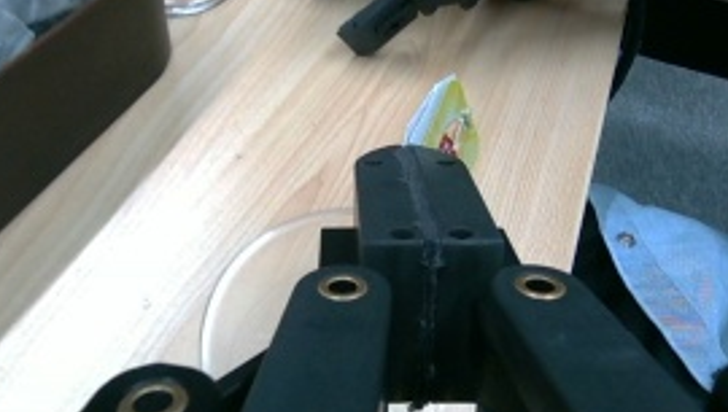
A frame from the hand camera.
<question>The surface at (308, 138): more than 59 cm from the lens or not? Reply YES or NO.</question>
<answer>NO</answer>
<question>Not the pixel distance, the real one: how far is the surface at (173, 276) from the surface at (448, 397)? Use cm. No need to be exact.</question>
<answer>17 cm</answer>
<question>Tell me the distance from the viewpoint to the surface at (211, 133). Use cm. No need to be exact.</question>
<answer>28 cm</answer>
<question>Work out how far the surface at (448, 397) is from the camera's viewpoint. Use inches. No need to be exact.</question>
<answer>4 in</answer>
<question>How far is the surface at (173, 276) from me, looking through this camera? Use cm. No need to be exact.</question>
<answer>23 cm</answer>
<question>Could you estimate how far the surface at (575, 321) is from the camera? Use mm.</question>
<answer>71 mm</answer>
